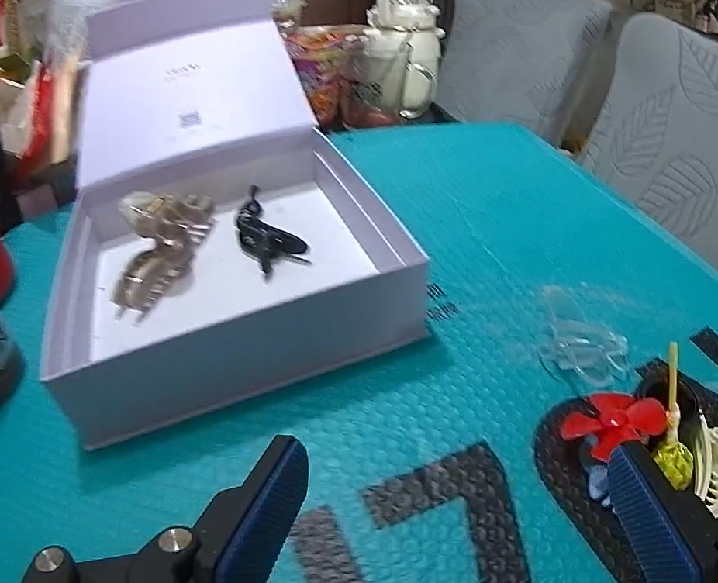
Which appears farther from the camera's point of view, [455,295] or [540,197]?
[540,197]

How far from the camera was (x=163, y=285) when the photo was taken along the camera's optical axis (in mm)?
338

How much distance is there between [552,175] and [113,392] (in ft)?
1.39

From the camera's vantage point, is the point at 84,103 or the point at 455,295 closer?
the point at 455,295

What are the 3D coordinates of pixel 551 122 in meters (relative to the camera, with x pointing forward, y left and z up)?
(0.701, -0.305, 0.282)

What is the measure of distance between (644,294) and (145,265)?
0.36 meters

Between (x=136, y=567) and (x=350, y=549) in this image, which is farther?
(x=350, y=549)

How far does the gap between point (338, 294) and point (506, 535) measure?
0.472 ft

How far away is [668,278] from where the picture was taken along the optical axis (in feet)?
1.05

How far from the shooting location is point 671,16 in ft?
5.59

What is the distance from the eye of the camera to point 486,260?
0.35 metres

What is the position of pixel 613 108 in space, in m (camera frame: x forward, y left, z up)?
(0.509, -0.311, 0.239)

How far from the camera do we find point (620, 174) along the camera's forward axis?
0.51m

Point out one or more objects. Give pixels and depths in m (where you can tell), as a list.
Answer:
- pale lilac box (238, 333): 0.234 m
- black clip (265, 245): 0.340 m
- red flower clip (615, 416): 0.204 m
- clear clip (582, 346)

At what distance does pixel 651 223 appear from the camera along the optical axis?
0.37 metres

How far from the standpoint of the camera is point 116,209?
379 millimetres

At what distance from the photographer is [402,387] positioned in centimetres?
26.1

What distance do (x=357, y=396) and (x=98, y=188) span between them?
28.9cm
